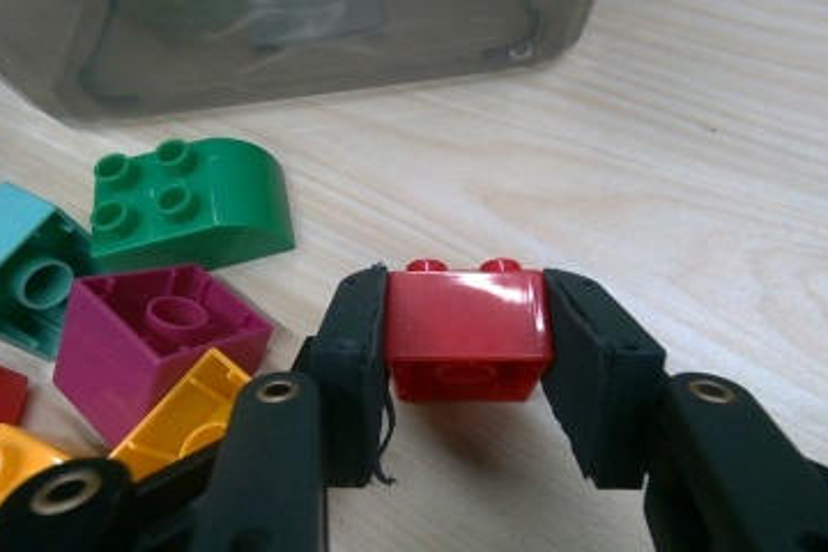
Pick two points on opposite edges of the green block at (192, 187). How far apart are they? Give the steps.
True span ≈ 3.2 cm
Opposite edges: (192, 143), (192, 261)
Span in the image = 261 - 143 = 118 px
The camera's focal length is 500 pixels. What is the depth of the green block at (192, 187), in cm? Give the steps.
Depth = focal length · true span / span in the image = 500 · 3.2 / 118 = 13.6 cm
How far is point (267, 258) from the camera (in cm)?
14.5
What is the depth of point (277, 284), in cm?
14.0
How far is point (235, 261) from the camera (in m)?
0.143
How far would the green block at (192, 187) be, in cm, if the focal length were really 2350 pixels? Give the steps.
Depth = focal length · true span / span in the image = 2350 · 3.2 / 118 = 63.7 cm
